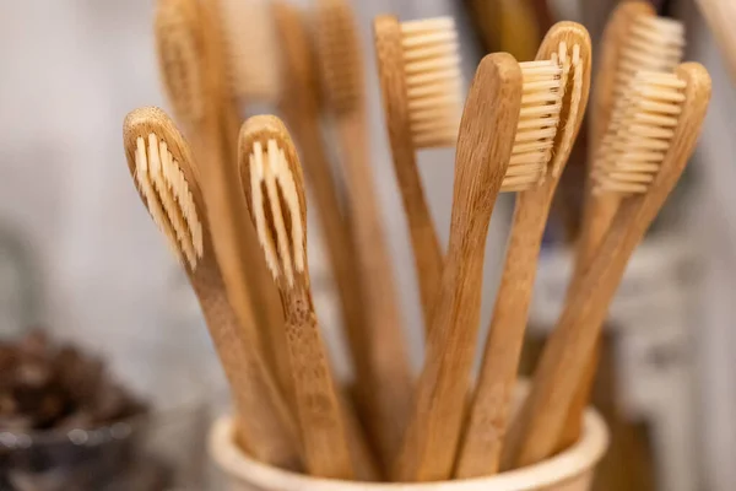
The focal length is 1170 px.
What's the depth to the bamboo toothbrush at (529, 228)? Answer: 22.5 cm
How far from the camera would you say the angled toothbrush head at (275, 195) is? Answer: 20.2 cm
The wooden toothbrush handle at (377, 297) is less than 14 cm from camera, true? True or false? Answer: False
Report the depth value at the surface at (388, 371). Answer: 27.7 cm
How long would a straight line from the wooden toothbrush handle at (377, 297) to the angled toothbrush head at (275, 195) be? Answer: 8.5 cm
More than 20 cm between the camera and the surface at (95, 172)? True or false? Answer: True
